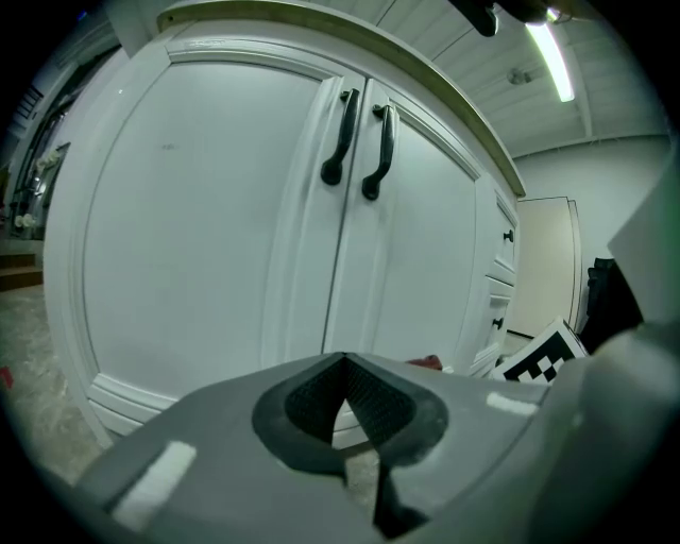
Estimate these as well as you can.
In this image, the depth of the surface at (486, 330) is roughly eleven inches.
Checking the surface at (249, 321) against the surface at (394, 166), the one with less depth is the surface at (249, 321).
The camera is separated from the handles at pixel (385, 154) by four inches.
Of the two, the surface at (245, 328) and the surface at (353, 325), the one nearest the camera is the surface at (245, 328).
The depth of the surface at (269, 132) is four inches.
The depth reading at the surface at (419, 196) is seven inches.
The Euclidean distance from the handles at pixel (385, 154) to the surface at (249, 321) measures seven inches.
